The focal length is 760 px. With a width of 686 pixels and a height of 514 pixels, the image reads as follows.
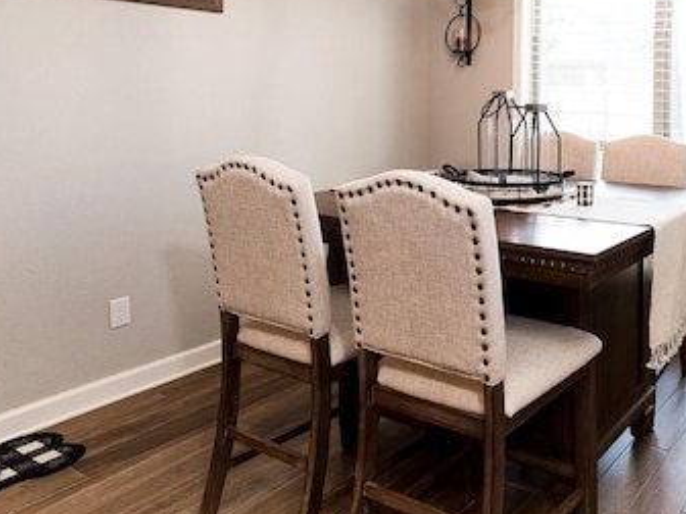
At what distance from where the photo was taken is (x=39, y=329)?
10.2 ft

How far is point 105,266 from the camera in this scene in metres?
3.29

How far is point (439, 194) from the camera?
5.39 ft

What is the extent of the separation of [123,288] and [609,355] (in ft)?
6.66

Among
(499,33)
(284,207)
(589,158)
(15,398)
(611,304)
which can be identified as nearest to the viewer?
(284,207)

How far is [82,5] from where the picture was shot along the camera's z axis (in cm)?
306

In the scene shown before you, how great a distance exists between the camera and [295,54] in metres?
3.94

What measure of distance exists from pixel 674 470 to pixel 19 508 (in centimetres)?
214

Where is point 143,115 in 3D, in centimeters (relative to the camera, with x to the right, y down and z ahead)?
(-84, -61, 334)

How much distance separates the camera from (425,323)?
1794 millimetres

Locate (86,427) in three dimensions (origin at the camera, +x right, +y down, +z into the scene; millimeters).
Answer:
(-978, 653, 3138)

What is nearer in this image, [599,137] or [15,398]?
[15,398]

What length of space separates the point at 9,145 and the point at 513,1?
2.88 meters

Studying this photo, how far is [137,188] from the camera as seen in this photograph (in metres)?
3.37

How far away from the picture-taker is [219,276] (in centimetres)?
227

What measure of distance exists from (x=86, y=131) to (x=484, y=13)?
2.52 metres

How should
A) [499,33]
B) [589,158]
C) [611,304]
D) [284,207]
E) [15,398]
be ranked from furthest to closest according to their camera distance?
1. [499,33]
2. [589,158]
3. [15,398]
4. [611,304]
5. [284,207]

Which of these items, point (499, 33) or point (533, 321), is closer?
point (533, 321)

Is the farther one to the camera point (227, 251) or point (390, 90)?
point (390, 90)

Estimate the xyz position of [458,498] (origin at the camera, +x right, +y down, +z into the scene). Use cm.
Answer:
(37, 77, 245)

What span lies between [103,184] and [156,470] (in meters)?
1.18

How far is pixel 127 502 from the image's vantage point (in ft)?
8.40

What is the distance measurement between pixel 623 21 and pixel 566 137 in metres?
0.83
